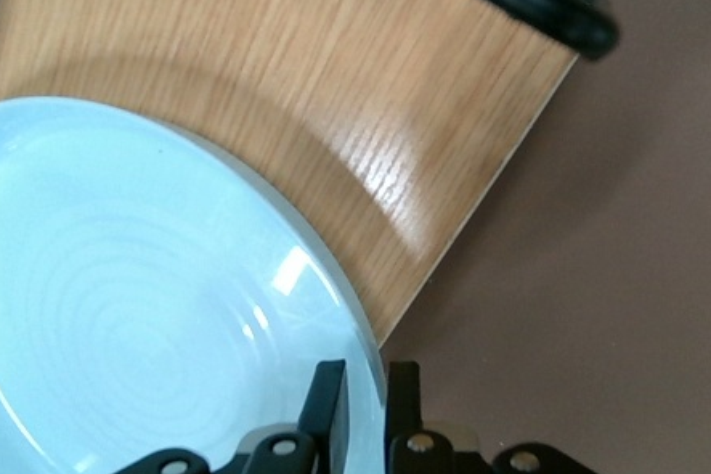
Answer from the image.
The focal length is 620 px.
Q: How far must I translate sideways so my jaws align with the plate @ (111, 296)? [inches]
A: Left 3.3 inches
Q: To line the tool tip up with the plate, do you move up or down in the image?
A: Up
Q: how far forward along the approach axis is the plate relative to the finger tips
[inches]
A: 1.5 inches
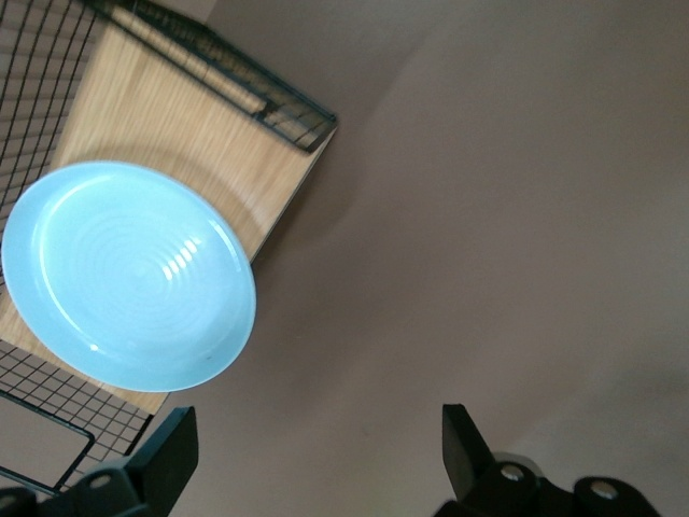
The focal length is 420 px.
Q: How far must I translate sideways so my jaws align with the plate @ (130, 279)? [inches]
A: Left 5.9 inches
Q: To line the tool tip up with the plate, do you move up or down in the image?
A: Up
Q: how far forward along the approach axis is the plate relative to the finger tips
[inches]
A: 6.1 inches
